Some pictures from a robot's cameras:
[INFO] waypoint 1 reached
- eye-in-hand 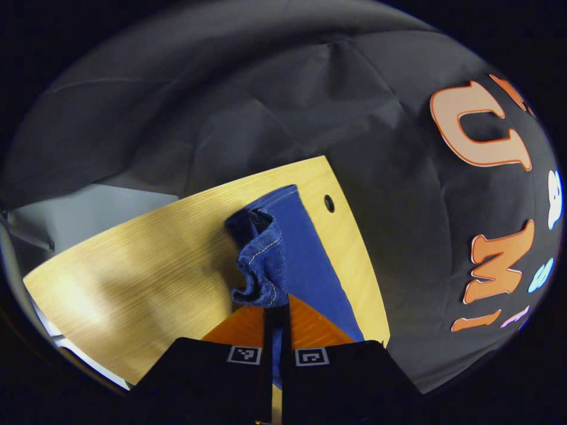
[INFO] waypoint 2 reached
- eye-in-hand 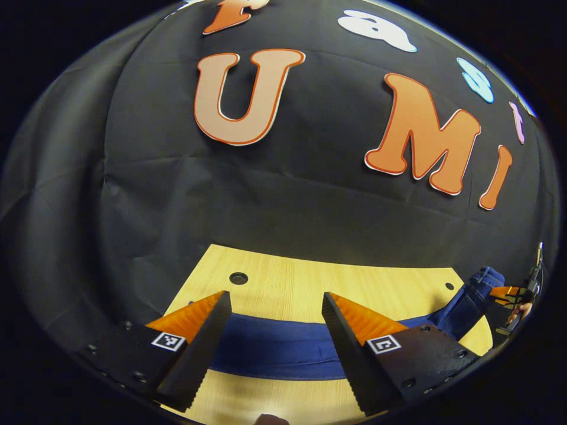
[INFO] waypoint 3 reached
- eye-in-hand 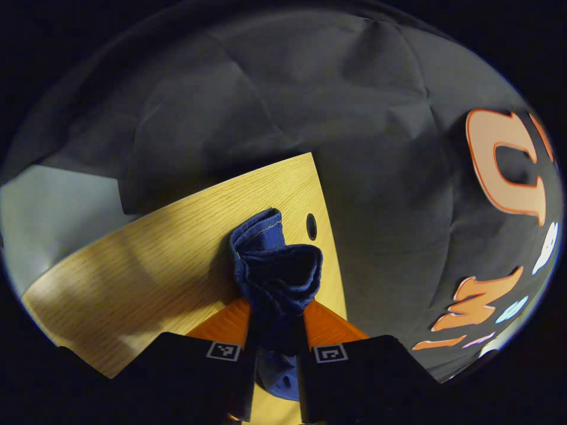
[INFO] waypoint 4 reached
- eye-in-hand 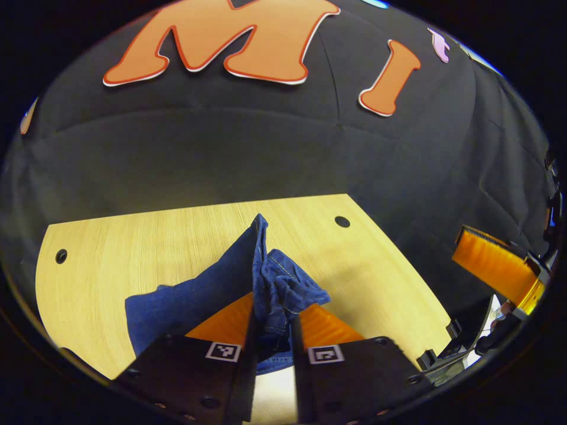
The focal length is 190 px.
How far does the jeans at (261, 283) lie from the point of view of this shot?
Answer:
4.9 inches.
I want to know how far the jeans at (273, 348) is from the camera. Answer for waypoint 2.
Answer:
12.3 inches.
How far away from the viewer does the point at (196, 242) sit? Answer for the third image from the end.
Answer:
24.8 inches.
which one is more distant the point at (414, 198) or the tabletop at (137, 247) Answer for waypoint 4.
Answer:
The point at (414, 198).
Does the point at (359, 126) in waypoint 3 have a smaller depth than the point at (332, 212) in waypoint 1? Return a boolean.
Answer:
True
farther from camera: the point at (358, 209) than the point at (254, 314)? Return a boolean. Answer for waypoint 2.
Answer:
True
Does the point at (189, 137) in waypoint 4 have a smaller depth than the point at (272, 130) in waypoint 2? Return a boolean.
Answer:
True
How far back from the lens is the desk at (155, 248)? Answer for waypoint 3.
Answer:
4.0 inches.
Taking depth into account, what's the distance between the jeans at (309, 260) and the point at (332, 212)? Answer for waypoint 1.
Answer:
8.4 inches.
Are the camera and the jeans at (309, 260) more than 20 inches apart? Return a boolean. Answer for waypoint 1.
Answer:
False
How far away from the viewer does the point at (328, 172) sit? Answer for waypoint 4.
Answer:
21.1 inches.
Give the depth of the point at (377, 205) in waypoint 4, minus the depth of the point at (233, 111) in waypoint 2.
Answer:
16.3 inches.
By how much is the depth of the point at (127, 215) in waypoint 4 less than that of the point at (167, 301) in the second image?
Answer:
9.7 inches.
